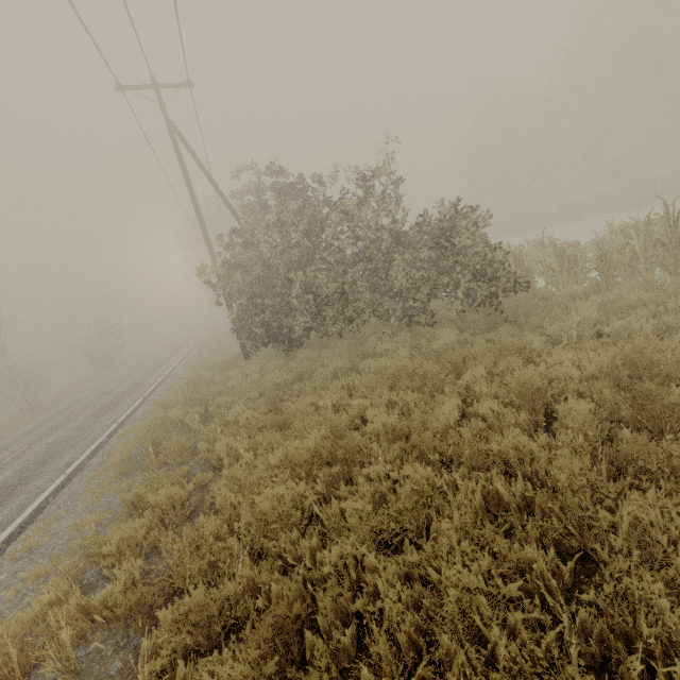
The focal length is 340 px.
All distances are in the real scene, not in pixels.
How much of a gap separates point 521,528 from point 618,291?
23.3ft

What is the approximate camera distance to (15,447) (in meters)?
13.2

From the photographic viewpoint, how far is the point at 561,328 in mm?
6746

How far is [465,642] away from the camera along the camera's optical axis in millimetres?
2260

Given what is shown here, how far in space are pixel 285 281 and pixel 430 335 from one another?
472 centimetres

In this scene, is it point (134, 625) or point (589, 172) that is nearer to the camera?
point (134, 625)

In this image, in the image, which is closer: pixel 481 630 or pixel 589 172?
pixel 481 630

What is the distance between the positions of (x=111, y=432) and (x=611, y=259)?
48.7 ft

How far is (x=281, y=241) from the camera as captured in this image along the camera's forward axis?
11016mm

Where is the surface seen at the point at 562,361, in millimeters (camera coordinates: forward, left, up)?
(5660, -3706, -363)

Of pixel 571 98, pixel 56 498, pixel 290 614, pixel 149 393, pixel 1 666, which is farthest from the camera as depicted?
pixel 571 98

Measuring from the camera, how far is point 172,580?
3699mm

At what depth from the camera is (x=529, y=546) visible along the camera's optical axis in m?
2.72

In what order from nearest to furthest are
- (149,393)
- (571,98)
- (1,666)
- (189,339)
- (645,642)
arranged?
(645,642) < (1,666) < (149,393) < (571,98) < (189,339)

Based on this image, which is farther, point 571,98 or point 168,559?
point 571,98

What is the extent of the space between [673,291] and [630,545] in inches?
214

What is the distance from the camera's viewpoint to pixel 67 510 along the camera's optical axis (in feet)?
22.0

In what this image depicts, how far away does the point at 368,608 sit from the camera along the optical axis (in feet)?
9.01

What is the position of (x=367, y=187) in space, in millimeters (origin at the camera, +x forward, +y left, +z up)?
(10273, -819, 4607)

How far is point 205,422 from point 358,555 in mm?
7189

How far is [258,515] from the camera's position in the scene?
3.91m

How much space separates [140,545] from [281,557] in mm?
2425

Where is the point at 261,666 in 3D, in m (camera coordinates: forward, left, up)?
(2.39, 0.55, -2.29)
